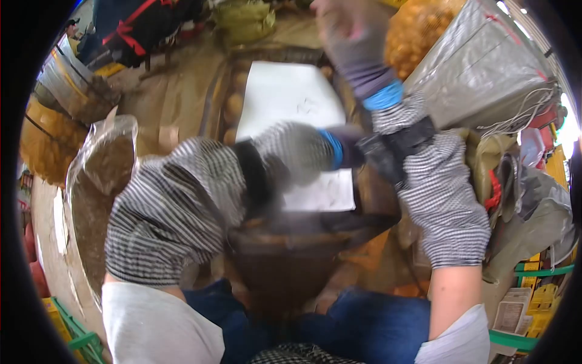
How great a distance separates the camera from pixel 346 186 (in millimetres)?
433

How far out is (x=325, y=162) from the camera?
0.196m

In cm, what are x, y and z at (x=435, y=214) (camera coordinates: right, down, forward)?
(16.0, 4.0, 17.9)

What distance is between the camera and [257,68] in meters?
0.481

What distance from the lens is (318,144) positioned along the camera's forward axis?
0.627 feet

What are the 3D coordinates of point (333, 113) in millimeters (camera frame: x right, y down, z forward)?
(88, -192, 499)

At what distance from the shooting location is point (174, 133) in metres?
0.383

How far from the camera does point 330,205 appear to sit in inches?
16.23

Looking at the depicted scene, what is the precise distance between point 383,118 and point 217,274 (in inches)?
23.50

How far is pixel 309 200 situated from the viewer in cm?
41.5

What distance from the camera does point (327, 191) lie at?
42.7 cm

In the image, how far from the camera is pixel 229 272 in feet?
1.618

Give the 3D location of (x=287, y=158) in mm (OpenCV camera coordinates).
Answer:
(-14, -23, 179)
